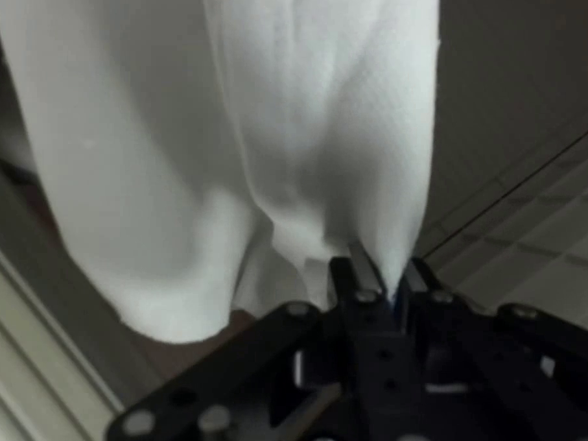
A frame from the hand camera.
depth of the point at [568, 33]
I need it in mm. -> 419 millimetres
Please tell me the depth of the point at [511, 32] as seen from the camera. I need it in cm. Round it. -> 42 centimetres
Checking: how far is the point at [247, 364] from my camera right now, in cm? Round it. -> 10 centimetres
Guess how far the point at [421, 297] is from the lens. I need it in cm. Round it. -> 13 centimetres
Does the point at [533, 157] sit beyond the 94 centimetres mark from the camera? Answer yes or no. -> no
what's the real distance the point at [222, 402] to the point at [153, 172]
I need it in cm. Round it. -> 10 centimetres
